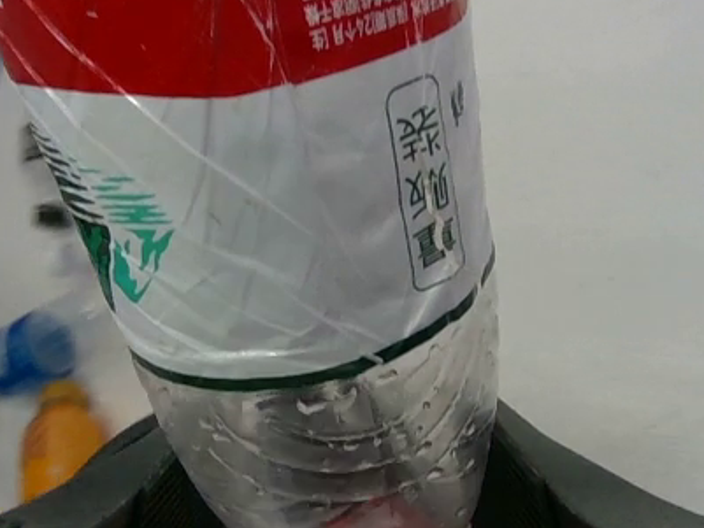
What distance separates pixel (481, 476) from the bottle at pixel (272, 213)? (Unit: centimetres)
About 6.1 centimeters
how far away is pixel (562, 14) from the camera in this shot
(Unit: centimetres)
About 53.7 centimeters
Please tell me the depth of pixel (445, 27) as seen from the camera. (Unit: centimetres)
About 7.1 centimeters
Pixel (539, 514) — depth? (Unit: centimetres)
About 7.7 centimeters
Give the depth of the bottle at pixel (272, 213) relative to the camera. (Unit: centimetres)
About 6.9 centimeters
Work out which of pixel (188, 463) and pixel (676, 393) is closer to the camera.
Pixel (188, 463)
